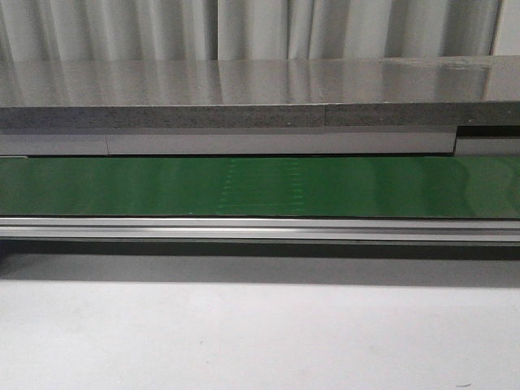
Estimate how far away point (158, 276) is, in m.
0.387
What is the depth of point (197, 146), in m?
0.696
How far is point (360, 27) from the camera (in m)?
1.217
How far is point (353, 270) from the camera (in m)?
0.393
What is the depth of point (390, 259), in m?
0.409
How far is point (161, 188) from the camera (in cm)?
41.1
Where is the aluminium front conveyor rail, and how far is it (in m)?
(11, 227), 0.374 m
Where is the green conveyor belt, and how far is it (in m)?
(347, 186), 0.405 m
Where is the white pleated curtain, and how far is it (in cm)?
(31, 30), 126.0 cm
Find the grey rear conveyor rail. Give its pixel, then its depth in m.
(490, 140), 0.669 m
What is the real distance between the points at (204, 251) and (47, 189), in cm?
17.4
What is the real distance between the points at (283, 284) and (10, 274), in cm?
27.1
